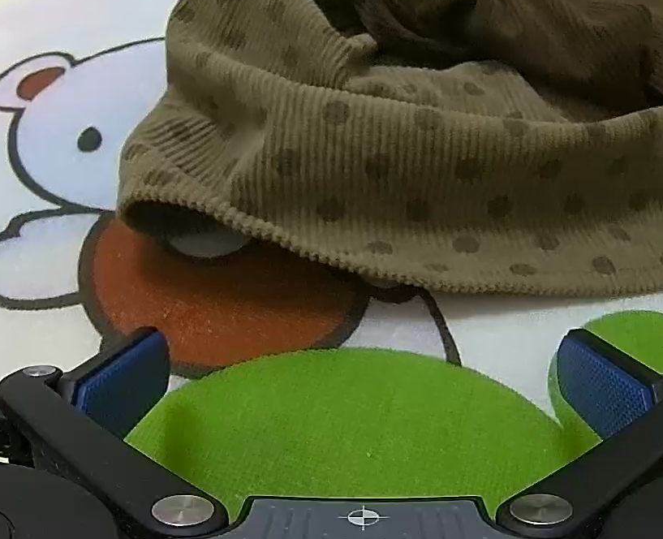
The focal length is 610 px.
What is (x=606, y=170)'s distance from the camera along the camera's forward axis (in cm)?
22.0

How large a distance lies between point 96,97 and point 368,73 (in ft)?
0.47

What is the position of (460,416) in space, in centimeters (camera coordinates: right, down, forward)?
(3.6, 4.3, 16.9)

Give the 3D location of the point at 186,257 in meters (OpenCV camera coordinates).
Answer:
(-0.052, -0.004, 0.215)

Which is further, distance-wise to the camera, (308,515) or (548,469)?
(548,469)

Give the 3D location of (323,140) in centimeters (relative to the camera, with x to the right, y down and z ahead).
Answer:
(-0.3, -4.6, 21.2)

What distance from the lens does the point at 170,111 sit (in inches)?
9.70

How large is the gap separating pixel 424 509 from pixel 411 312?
135 mm

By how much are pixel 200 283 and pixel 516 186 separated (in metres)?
0.12

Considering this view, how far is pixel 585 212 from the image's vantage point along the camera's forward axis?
0.23 meters

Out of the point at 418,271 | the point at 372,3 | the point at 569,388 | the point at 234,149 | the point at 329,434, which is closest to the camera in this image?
the point at 569,388

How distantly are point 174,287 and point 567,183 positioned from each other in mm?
150

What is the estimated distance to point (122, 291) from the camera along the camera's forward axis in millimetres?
202

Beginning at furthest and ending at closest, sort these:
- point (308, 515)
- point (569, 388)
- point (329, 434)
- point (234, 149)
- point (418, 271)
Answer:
point (234, 149) → point (418, 271) → point (329, 434) → point (569, 388) → point (308, 515)

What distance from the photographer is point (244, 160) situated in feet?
0.73

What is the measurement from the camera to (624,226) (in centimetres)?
22.7

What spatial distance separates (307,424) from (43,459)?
9.3 cm

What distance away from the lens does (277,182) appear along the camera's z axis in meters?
0.22

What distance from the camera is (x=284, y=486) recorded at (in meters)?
0.15

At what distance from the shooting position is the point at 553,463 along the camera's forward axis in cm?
15.6

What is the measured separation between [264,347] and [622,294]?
12.7cm

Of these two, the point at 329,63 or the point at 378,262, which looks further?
the point at 329,63

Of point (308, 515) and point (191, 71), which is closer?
point (308, 515)
